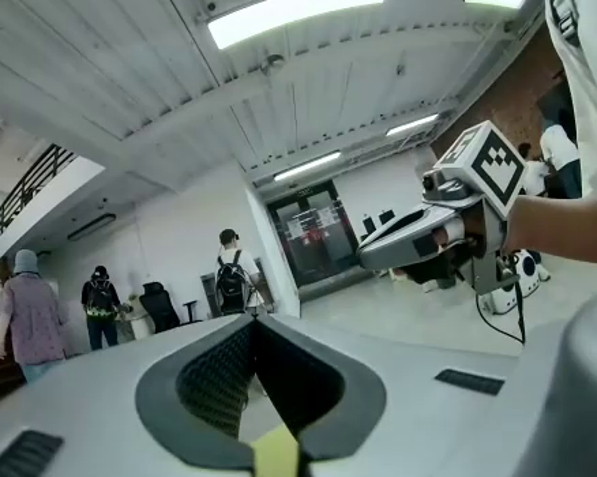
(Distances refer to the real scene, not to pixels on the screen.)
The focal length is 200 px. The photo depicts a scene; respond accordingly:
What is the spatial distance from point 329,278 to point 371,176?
261.3 cm

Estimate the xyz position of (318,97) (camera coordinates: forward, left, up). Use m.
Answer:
(2.277, -0.314, 1.770)

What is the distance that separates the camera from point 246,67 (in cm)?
142.4

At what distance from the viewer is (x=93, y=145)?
111.5 cm

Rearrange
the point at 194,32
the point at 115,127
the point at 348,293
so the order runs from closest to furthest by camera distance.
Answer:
the point at 194,32 → the point at 115,127 → the point at 348,293

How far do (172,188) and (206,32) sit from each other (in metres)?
2.149

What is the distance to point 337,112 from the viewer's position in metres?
2.797

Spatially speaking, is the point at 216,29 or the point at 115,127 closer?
the point at 216,29

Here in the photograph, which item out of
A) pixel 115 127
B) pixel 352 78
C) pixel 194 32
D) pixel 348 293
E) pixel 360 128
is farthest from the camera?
pixel 348 293

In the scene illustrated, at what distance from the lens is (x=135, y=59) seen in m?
0.850

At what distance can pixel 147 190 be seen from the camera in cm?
263.1

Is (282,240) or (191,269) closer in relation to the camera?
(191,269)

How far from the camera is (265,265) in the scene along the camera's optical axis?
2658 mm

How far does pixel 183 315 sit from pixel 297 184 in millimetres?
3494

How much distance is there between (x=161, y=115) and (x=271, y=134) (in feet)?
5.160

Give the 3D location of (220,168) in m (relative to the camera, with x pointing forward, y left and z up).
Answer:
(2.785, 1.153, 1.047)

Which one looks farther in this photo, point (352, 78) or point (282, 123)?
point (282, 123)

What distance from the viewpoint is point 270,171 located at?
3560 millimetres

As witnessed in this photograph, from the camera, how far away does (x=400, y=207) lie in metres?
4.791

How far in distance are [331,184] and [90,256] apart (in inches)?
214.71

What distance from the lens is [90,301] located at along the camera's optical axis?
176.4 cm

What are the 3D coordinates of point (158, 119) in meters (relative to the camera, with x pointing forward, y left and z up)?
(1.485, 1.321, 1.151)

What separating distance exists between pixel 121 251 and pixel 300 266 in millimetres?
3705
